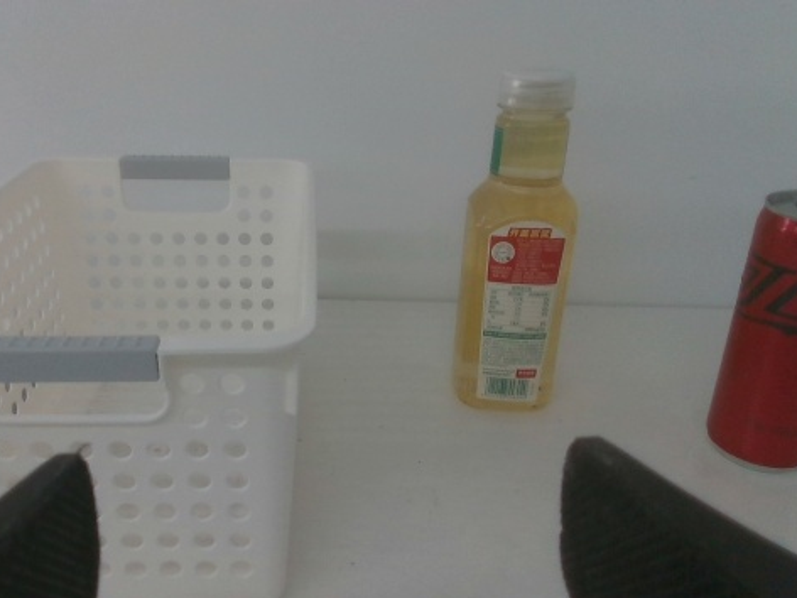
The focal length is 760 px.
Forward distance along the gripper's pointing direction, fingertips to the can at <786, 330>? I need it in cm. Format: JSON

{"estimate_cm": 26.3}

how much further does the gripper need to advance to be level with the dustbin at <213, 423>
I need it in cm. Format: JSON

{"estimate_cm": 14.8}

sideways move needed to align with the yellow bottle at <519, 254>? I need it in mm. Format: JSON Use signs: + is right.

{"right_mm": 119}

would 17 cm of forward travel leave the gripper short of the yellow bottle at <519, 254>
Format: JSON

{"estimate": true}

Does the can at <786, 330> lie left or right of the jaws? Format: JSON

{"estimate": "right"}

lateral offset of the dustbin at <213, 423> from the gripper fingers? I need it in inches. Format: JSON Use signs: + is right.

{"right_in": -1.5}

